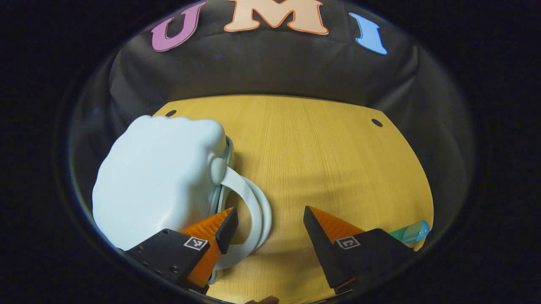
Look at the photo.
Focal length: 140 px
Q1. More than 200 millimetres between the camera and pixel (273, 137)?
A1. yes

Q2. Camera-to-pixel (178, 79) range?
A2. 396 millimetres

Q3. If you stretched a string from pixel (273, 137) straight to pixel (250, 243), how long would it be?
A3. 269 millimetres

